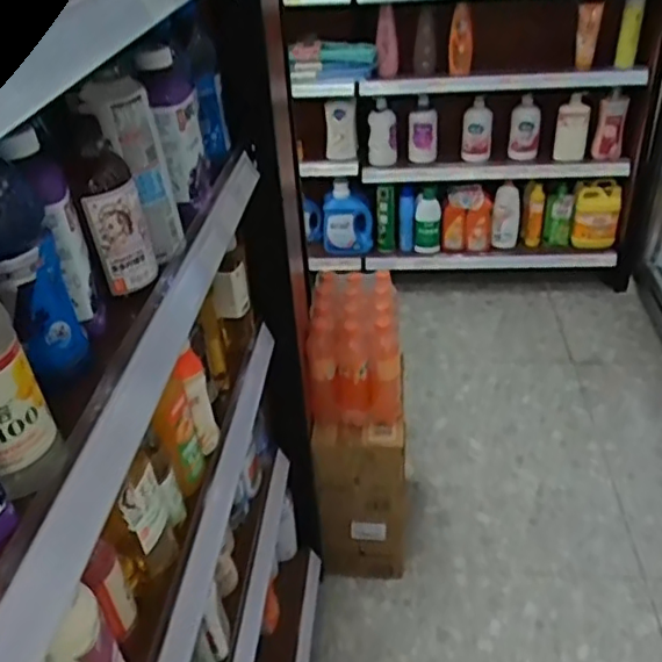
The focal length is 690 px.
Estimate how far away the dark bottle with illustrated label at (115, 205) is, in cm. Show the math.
Edge pixels: (80, 113), (139, 291)
Actual size ≈ 17.1 cm
Size in pixels = √((139 − 80)² + (291 − 113)²) = 188 px
Distance = focal length × actual size ÷ size in pixels = 690 × 17.1 ÷ 188 = 62.8 cm
